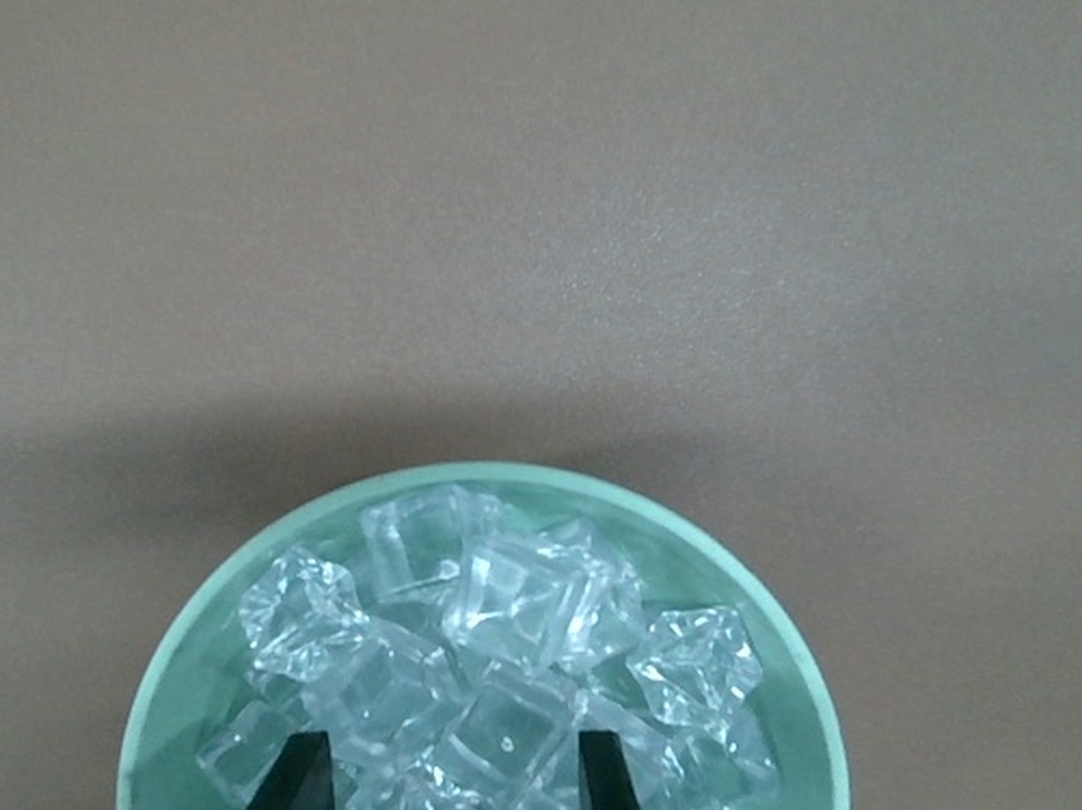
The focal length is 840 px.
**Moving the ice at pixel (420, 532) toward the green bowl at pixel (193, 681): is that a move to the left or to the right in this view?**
left

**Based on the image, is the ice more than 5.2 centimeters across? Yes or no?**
no

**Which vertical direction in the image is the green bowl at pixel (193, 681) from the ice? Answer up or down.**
down

